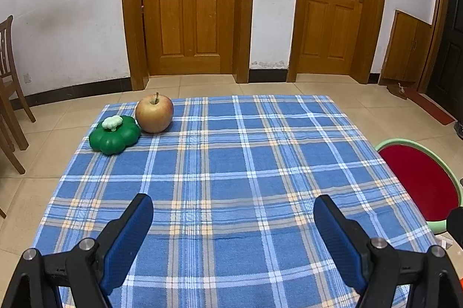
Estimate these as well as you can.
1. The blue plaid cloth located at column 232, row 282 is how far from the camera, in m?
0.19 m
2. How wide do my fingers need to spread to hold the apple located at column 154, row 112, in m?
0.07 m
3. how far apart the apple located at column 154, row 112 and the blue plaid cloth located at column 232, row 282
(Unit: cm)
28 cm
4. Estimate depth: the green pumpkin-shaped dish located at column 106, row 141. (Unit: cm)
33 cm
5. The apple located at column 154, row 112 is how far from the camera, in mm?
362 mm
